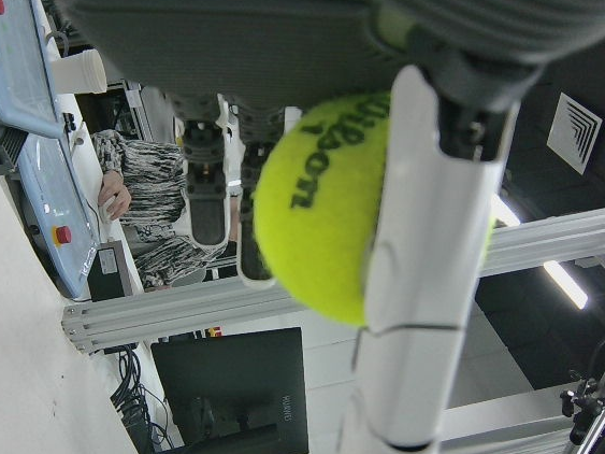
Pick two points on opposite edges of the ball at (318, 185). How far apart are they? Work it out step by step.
Real span ≈ 4.8 cm
Opposite edges: (303, 304), (330, 101)
Apparent span = √((330 - 303)² + (304 - 101)²) = 205 px
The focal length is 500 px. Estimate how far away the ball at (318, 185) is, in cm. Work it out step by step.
Depth = focal length · real span / apparent span = 500 · 4.8 / 205 = 11.7 cm
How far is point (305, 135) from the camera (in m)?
0.110
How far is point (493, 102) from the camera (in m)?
0.081
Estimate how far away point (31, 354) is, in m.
0.546
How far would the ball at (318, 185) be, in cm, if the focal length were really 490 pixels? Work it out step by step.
Depth = focal length · real span / apparent span = 490 · 4.8 / 205 = 11.5 cm
